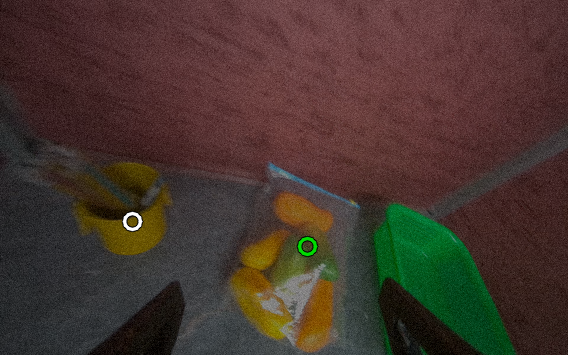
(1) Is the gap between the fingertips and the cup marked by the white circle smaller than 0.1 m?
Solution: no
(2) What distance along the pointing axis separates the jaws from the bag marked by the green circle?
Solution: about 0.226 m
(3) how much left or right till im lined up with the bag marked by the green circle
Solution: 0.050 m to the right
